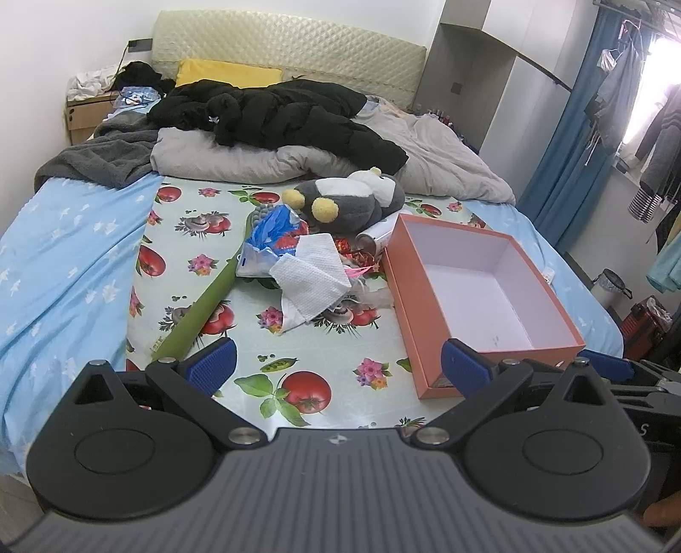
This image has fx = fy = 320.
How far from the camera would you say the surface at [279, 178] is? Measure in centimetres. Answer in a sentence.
From the lens, the surface at [279, 178] is about 83.7 centimetres away.

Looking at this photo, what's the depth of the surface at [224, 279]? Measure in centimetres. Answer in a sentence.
The surface at [224, 279] is at a depth of 52.4 centimetres.

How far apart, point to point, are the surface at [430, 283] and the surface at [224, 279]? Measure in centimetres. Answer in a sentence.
The segment joining the surface at [430, 283] and the surface at [224, 279] has a length of 34.0 centimetres.

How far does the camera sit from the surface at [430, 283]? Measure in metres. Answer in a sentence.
From the viewpoint of this photo, the surface at [430, 283] is 0.473 metres away.

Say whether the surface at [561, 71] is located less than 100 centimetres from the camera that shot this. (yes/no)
No

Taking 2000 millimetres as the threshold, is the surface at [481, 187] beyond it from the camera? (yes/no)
No

